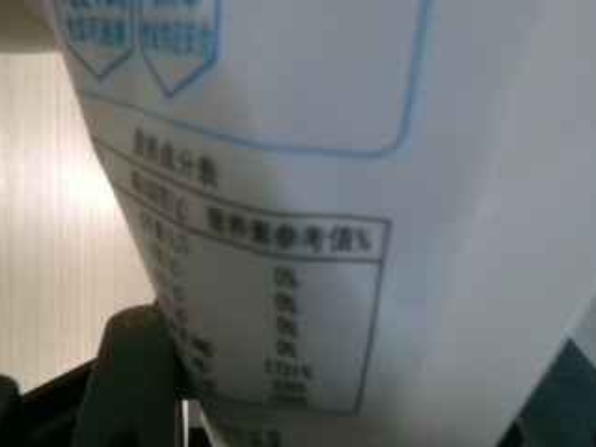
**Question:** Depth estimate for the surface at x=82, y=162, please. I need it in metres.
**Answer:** That's 0.217 m.

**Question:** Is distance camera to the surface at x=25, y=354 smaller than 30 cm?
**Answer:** Yes.

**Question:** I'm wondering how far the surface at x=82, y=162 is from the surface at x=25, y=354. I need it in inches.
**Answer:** They're about 4.1 in apart.

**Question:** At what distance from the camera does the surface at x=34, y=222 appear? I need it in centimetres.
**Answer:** Its depth is about 18.0 cm.

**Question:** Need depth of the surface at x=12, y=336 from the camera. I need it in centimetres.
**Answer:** 16.8 cm.

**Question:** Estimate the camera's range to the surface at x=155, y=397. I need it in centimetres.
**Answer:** Close to 6.5 cm.

